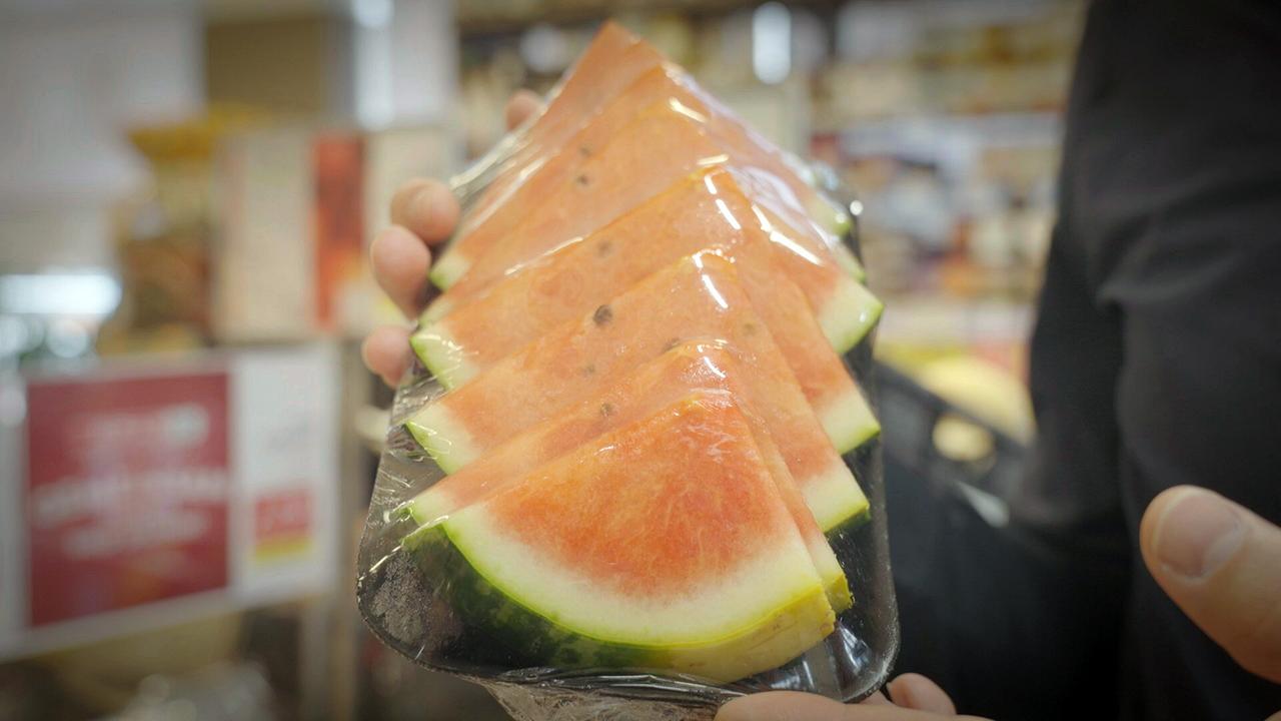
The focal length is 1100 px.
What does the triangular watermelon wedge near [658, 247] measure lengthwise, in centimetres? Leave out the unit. 14.5
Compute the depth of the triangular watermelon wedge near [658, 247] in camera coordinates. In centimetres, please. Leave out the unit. 34.1
